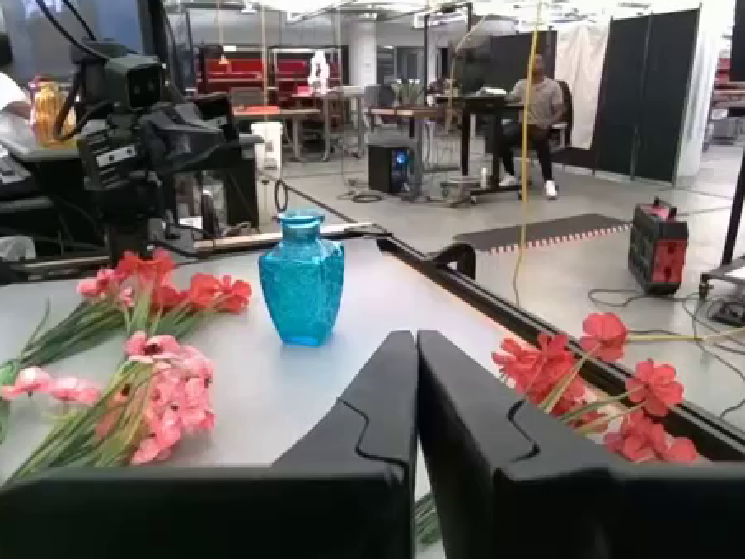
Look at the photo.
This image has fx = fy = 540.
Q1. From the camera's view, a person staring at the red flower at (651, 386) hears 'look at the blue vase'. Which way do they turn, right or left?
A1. left

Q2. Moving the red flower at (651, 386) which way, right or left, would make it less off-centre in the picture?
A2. left

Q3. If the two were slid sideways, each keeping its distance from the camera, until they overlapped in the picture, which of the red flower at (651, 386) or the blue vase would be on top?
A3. the red flower

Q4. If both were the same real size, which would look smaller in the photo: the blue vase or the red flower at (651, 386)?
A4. the blue vase

